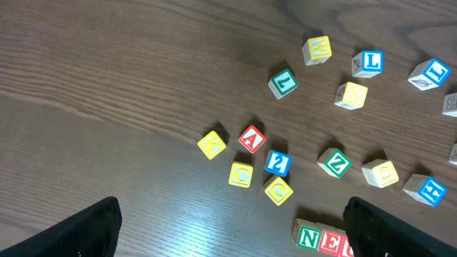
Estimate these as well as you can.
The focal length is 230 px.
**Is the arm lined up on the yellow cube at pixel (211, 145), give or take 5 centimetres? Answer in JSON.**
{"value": false}

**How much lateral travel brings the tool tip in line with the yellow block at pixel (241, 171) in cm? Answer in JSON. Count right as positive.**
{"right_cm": 1.6}

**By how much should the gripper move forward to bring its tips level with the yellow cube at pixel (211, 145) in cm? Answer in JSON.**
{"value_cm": 21.2}

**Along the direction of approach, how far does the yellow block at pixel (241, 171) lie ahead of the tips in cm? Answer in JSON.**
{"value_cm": 19.4}

